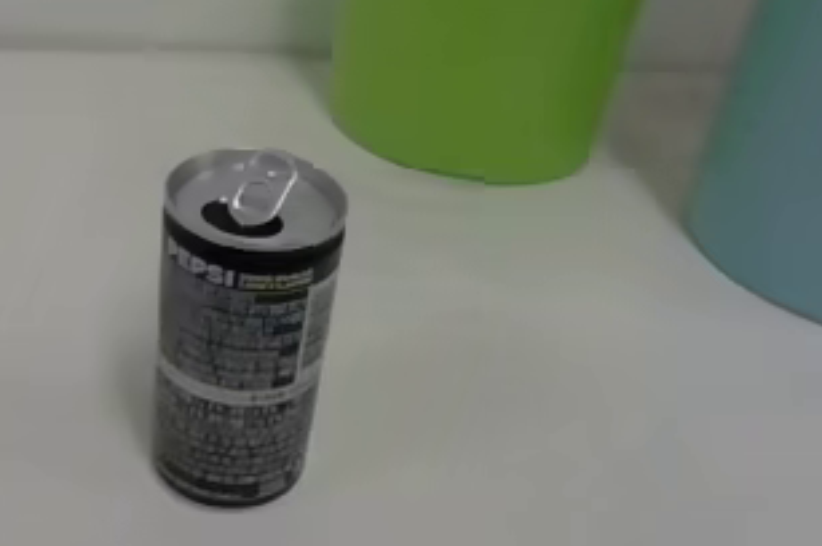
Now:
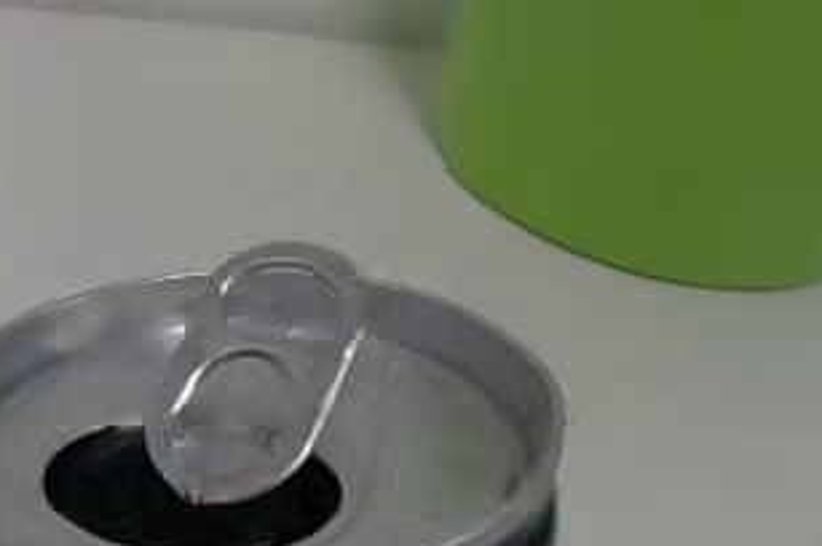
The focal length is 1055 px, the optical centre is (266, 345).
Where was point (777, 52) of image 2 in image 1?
[511, 48]
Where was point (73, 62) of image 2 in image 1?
[103, 83]
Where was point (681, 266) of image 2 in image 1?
[479, 173]
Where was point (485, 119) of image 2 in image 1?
[362, 98]
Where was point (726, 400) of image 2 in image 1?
[503, 238]
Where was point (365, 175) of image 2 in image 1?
[294, 137]
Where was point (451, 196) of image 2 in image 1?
[346, 146]
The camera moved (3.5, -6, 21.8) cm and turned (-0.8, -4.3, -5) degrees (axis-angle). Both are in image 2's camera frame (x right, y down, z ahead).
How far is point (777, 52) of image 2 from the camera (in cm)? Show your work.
In image 1: (511, 48)
Lens distortion: small
Corrected for the turn = (511, 48) rotated by (0.8, 4.3, 5) degrees = (624, 52)
Disparity in x = 624 - 777 = -153 px
Pixels from centre = 624 - 266 = 358 px
Depth = (focal length * move right - pixels from centre * move ahead) / disparity = (1055 * 3.5 - 358 * 21.8) / (-153) = (3692.5 - 7804.4) / (-153) = -4111.9 / (-153) = 26.9 cm
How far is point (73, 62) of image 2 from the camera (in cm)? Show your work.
In image 1: (103, 83)
Lens distortion: small
Corrected for the turn = (103, 83) rotated by (0.8, 4.3, 5) degrees = (207, 60)
Disparity in x = 207 - 73 = 134 px
Pixels from centre = 207 - 266 = -59 px
Depth = (focal length * move right - pixels from centre * move ahead) / disparity = (1055 * 3.5 - (-59) * 21.8) / 134 = (3692.5 - (-1286.2)) / 134 = 4978.7 / 134 = 37.2 cm
